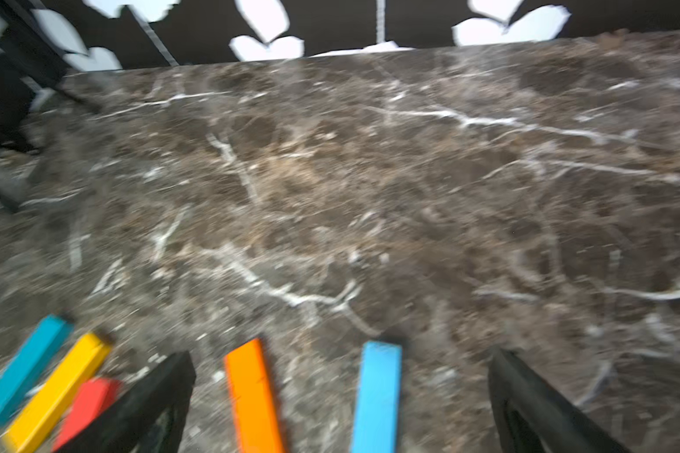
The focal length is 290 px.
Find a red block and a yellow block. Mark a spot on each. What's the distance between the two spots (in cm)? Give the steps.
Red block: at (99, 390), depth ≈ 26.6 cm
Yellow block: at (35, 423), depth ≈ 26.4 cm
Difference across the image ≈ 6.2 cm
Depth difference = 26.6 - 26.4 = 0.2 cm
Straight-line distance = sqrt(difference across the image^2 + depth difference^2) = sqrt(6.2^2 + 0.2^2) = 6.2 cm
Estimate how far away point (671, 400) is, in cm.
19.8
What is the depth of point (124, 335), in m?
0.304
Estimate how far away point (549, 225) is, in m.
0.274
